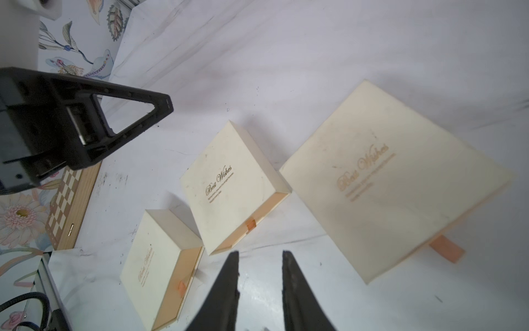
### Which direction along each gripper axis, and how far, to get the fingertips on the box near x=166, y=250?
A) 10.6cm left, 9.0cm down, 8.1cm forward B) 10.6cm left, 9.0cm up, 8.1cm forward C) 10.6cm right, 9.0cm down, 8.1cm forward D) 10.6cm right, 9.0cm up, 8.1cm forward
A) 10.6cm left, 9.0cm down, 8.1cm forward

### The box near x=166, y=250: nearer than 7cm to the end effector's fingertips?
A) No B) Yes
A) No

